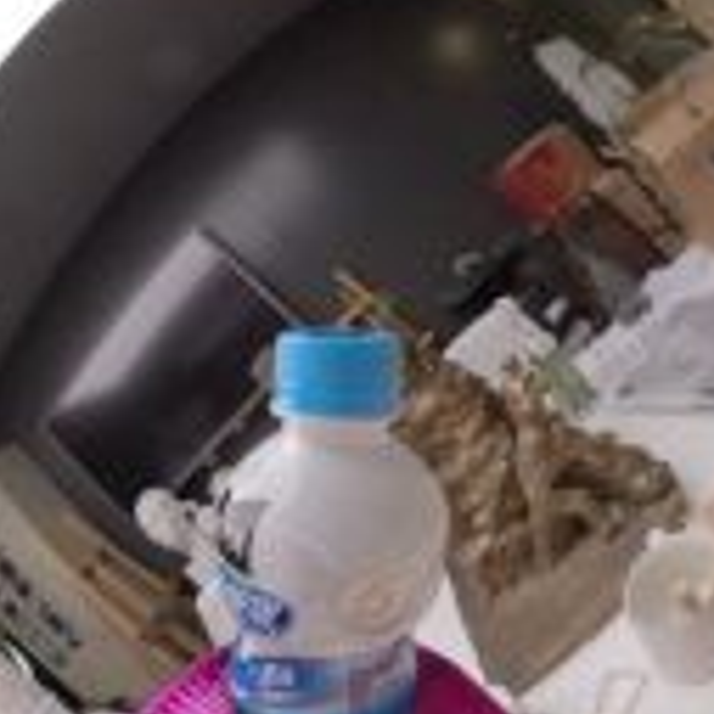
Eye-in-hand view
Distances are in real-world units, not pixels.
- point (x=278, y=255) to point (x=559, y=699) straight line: 2.33 m.
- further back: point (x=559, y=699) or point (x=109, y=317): Point (x=109, y=317).
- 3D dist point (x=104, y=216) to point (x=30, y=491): 1.70 m.
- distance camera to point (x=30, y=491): 2.42 m.
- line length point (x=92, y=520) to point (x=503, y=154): 3.14 m.
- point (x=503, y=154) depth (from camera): 2.33 m.
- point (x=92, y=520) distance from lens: 2.59 m.
